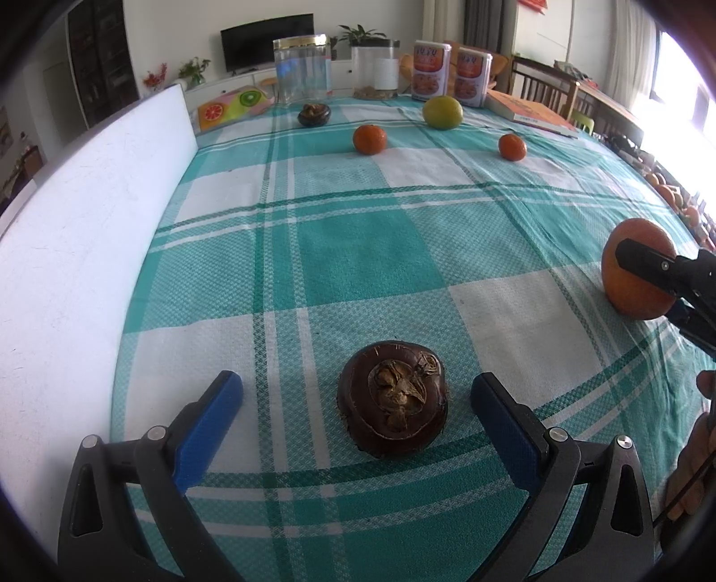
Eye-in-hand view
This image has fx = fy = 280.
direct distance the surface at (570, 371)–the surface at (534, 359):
0.025m
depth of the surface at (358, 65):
0.343m
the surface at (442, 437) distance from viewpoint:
0.098m
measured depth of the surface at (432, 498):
0.083m
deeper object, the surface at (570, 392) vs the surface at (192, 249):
the surface at (192, 249)
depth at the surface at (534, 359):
0.115m
